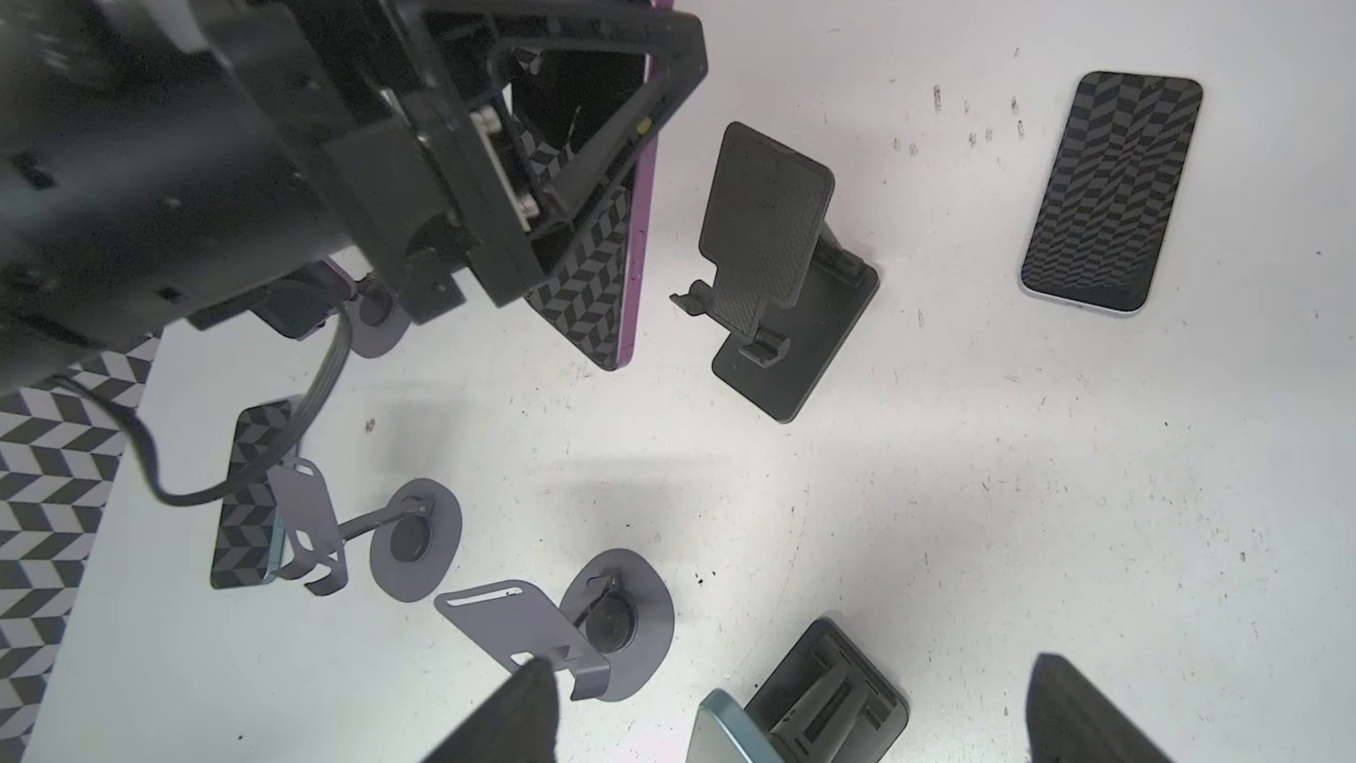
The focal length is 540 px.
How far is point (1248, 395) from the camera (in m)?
0.292
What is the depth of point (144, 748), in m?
0.449
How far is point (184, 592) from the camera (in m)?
0.478
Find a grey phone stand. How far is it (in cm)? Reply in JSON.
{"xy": [603, 600], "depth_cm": 35.4}
